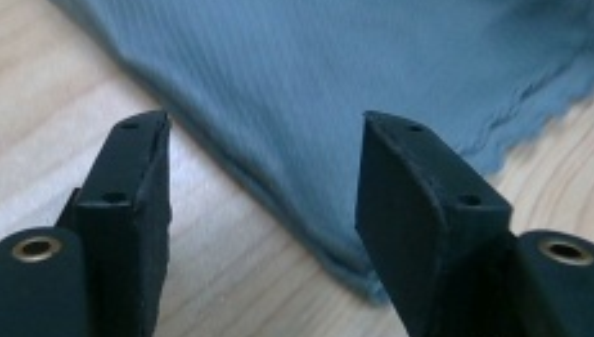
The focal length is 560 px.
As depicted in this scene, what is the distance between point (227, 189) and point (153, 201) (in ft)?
0.156

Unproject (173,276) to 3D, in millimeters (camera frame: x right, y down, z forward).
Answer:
(-25, 22, 113)

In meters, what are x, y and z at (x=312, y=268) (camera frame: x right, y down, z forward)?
(0.003, 0.021, 0.120)

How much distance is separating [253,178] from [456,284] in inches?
2.34

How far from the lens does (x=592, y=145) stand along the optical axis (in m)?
0.153

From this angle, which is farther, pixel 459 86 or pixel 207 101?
pixel 459 86

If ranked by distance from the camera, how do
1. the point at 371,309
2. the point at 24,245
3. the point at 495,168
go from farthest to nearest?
the point at 495,168, the point at 371,309, the point at 24,245

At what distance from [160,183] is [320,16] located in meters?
0.086

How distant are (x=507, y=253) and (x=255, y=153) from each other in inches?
2.45

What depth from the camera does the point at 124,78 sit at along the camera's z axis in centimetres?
13.3

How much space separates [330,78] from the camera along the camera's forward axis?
0.471ft

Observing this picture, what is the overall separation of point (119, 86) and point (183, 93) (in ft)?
0.058

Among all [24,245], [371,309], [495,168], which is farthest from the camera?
[495,168]

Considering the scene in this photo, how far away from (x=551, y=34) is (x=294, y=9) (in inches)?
2.84

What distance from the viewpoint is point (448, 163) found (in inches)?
3.23

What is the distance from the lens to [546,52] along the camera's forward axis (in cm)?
16.1

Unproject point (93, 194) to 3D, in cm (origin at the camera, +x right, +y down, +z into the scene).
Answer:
(-2.6, 0.3, 7.0)

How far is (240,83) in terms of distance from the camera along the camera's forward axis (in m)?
0.136

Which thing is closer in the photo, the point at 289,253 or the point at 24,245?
the point at 24,245

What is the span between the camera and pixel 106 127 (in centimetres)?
12.6

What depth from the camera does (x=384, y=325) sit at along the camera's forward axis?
118 millimetres

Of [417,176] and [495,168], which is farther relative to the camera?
[495,168]

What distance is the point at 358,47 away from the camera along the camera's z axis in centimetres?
15.0
